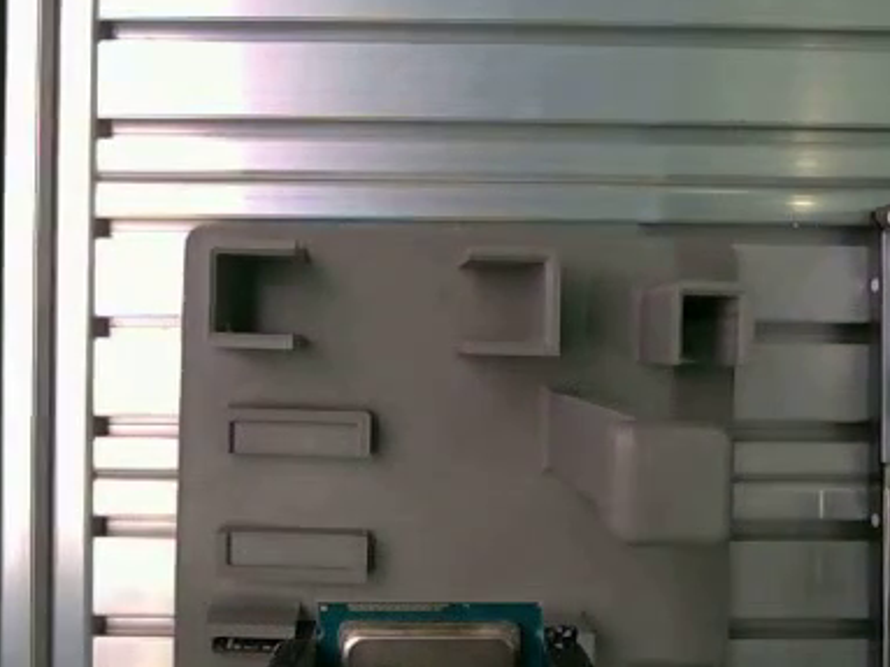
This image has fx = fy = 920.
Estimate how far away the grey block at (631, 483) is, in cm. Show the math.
True size ≈ 2.8 cm
Edges: (620, 536), (644, 422)
Size in pixels = √((644 - 620)² + (536 - 422)²) = 116 px
Distance = focal length × true size / size in pixels = 920 × 2.8 / 116 = 22.2 cm
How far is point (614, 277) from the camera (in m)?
0.362
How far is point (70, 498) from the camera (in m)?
0.367
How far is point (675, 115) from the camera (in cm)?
36.9
